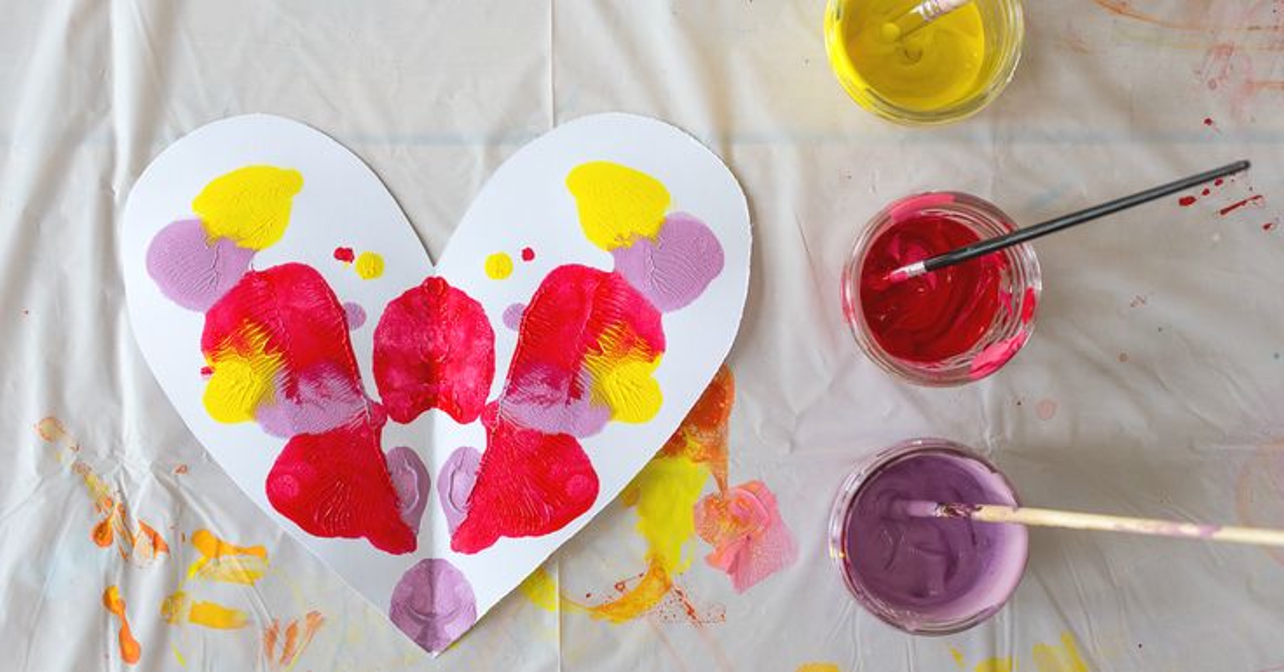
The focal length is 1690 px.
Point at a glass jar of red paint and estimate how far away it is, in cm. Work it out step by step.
Position in the image: (939, 299)
Edge pixels: (862, 233), (1017, 349)
Size in the image = sqrt((1017 - 862)^2 + (349 - 233)^2) = 194 px
Physical size ≈ 6.6 cm
Distance = focal length * physical size / size in the image = 1690 * 6.6 / 194 = 57.5 cm
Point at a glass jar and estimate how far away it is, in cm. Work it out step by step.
Position in the image: (1009, 290)
Edge pixels: (887, 206), (1005, 362)
Size in the image = sqrt((1005 - 887)^2 + (362 - 206)^2) = 196 px
Physical size ≈ 6.6 cm
Distance = focal length * physical size / size in the image = 1690 * 6.6 / 196 = 56.9 cm
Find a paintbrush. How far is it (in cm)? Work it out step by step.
Position in the image: (1056, 224)
Edge pixels: (885, 280), (1248, 164)
Size in the image = sqrt((1248 - 885)^2 + (280 - 164)^2) = 381 px
Physical size ≈ 12.0 cm
Distance = focal length * physical size / size in the image = 1690 * 12.0 / 381 = 53.2 cm
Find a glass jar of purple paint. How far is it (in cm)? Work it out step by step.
Position in the image: (925, 547)
Edge pixels: (862, 461), (988, 617)
Size in the image = sqrt((988 - 862)^2 + (617 - 461)^2) = 201 px
Physical size ≈ 6.7 cm
Distance = focal length * physical size / size in the image = 1690 * 6.7 / 201 = 56.3 cm
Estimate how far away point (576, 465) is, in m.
0.575
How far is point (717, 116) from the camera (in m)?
0.588
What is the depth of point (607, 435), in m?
0.576
